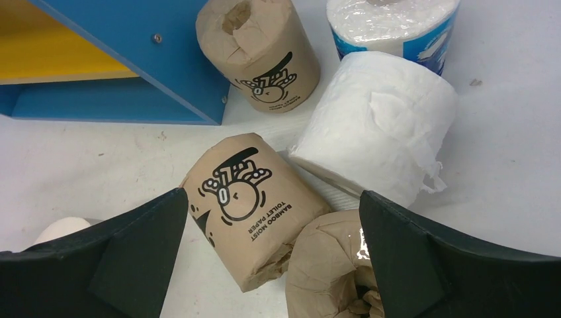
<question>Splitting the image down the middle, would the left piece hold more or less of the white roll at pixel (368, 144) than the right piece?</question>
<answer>Less</answer>
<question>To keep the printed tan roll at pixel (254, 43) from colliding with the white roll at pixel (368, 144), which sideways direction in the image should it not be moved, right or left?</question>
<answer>Right</answer>
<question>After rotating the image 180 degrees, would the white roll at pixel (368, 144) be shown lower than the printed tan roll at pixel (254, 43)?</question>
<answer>No</answer>
